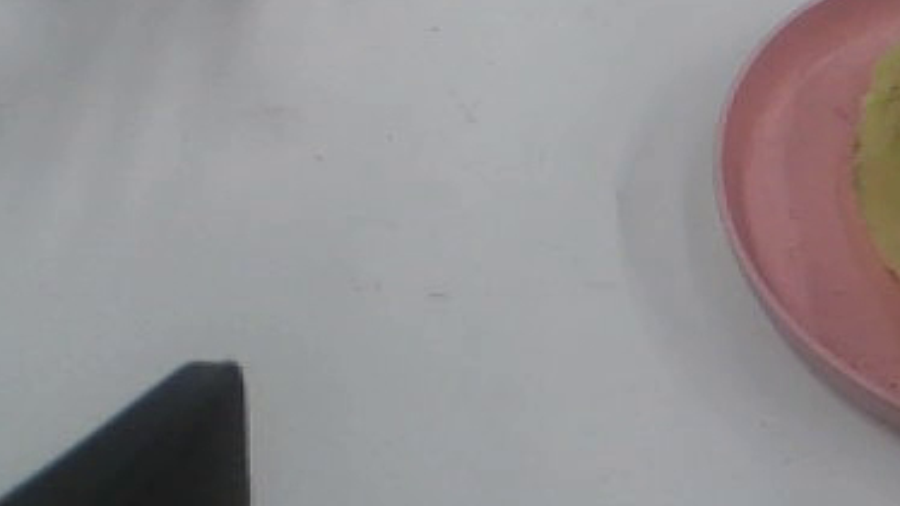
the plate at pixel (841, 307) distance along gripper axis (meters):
0.250
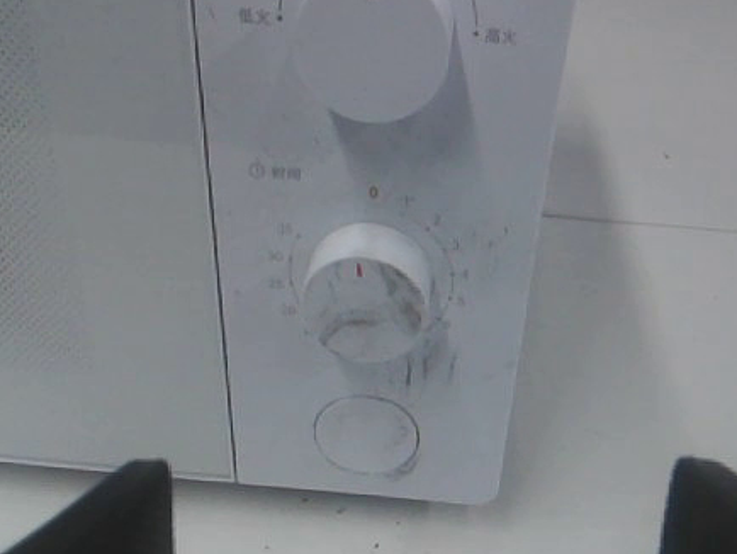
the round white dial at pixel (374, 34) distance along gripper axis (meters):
0.103
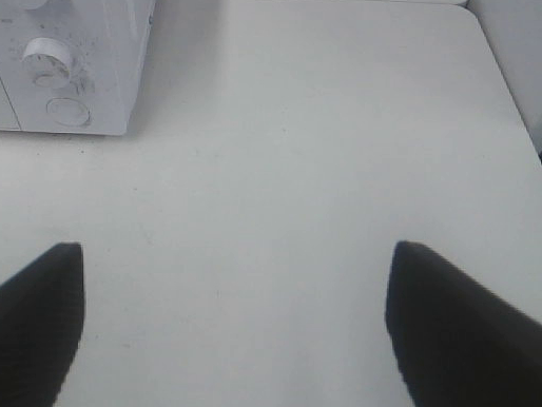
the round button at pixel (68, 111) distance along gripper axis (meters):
0.330
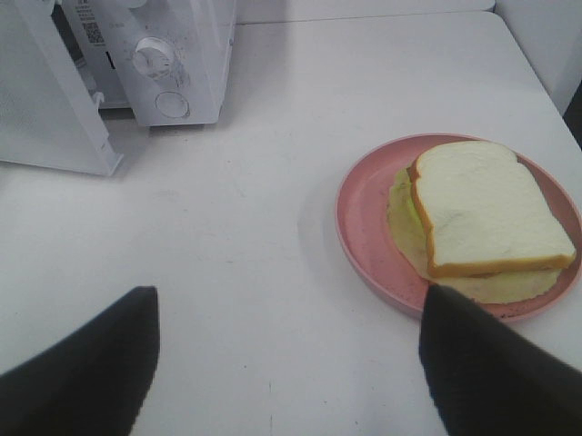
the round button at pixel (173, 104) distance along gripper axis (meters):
0.405
